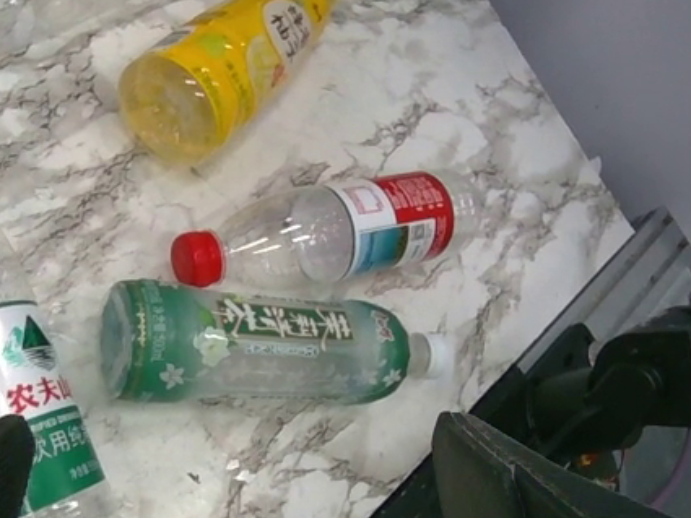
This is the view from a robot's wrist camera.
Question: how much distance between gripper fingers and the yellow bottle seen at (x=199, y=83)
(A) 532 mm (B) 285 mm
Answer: B

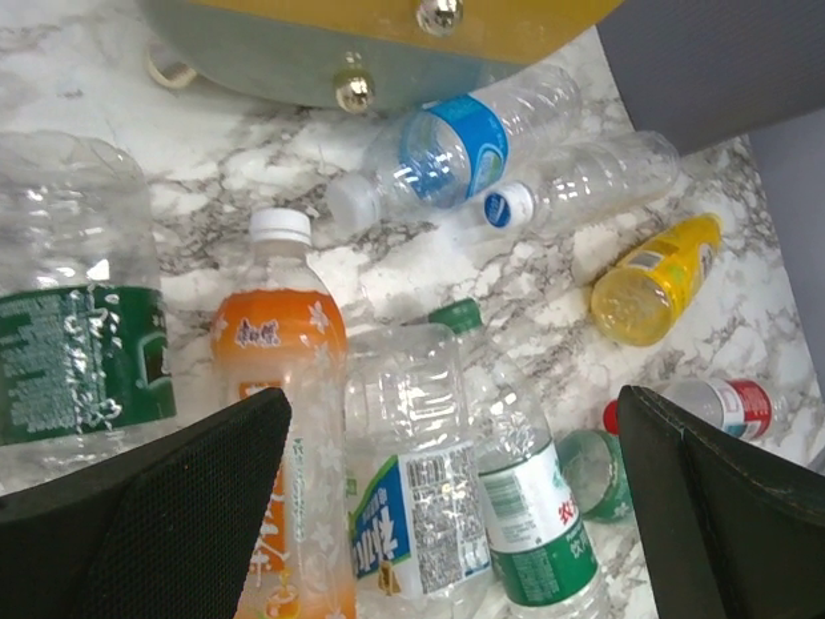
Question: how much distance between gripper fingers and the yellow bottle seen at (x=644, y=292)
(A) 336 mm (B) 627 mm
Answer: A

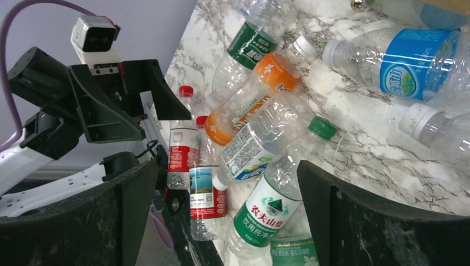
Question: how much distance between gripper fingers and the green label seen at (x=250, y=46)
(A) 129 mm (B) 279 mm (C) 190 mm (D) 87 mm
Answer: B

